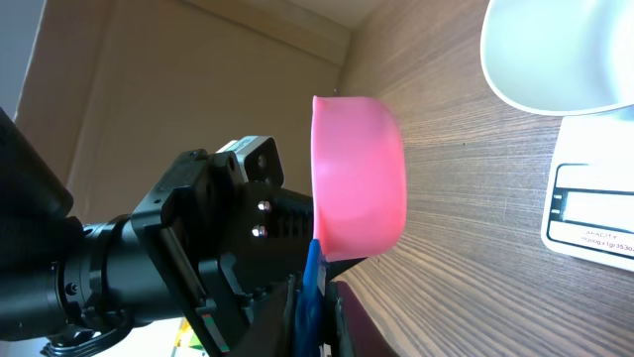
**How far does the hand need to go straight ahead to be even with the pink scoop?
a: 2.0 in
b: 0.6 in
c: 1.1 in**
c

**Could you work out how far sideways the hand has to go to line up with the white bowl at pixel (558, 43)?
a: left by 6.5 in
b: right by 6.5 in**
b

**The pink scoop: left or right of the hand?
a: right
b: left**
a

**Please estimate how far the white bowl lies ahead of the gripper tips along its pointing axis.
a: 6.4 in
b: 3.1 in**
a

